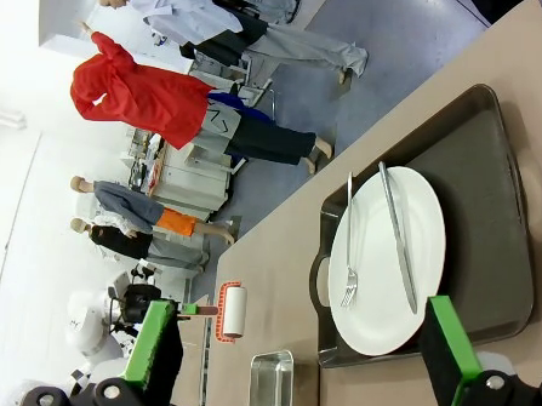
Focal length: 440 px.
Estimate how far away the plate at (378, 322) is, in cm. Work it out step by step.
Actual size ≈ 25.2 cm
Edge pixels: (364, 352), (409, 169)
Size in pixels = sqrt((409 - 364)^2 + (352 - 169)^2) = 188 px
Depth = focal length * actual size / size in pixels = 440 * 25.2 / 188 = 59.0 cm
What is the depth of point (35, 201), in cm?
464.1
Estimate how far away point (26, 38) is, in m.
3.788
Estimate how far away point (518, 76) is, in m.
0.461
